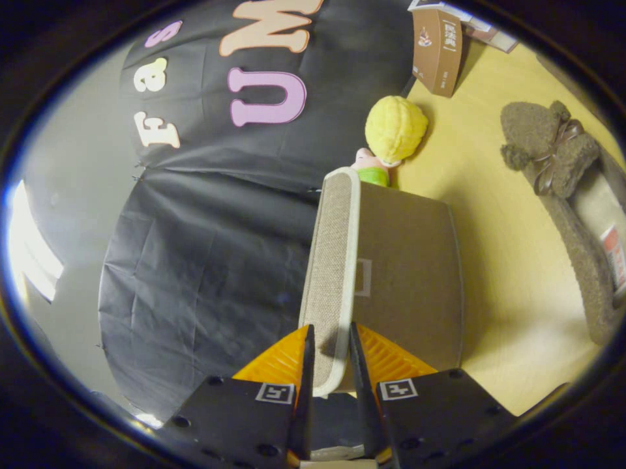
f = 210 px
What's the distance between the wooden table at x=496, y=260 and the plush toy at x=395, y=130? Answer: Approximately 30.5 cm.
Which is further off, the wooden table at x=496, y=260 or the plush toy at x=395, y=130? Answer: The plush toy.
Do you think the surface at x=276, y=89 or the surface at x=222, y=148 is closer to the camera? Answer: The surface at x=276, y=89.
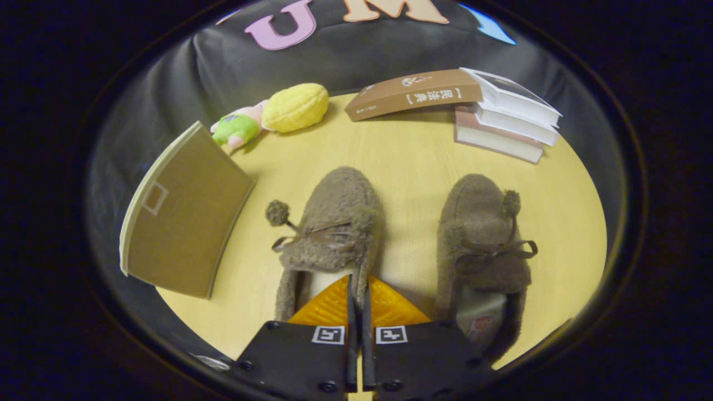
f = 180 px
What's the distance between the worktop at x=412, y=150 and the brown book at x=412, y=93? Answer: Approximately 12.3 cm.
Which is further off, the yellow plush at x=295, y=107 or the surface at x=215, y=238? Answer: The yellow plush at x=295, y=107.
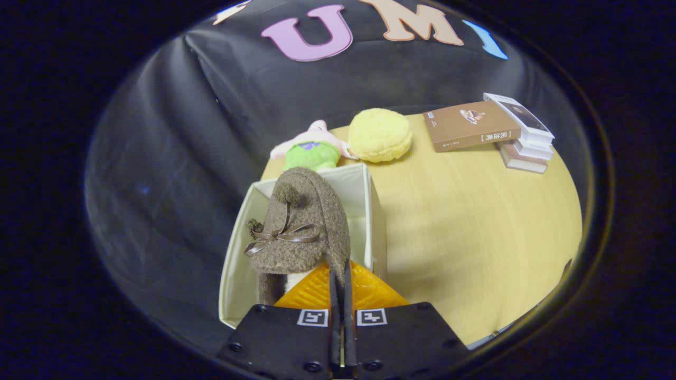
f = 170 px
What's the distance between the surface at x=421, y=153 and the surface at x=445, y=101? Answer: Approximately 39.9 cm.
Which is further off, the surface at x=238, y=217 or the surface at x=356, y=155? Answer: The surface at x=356, y=155.
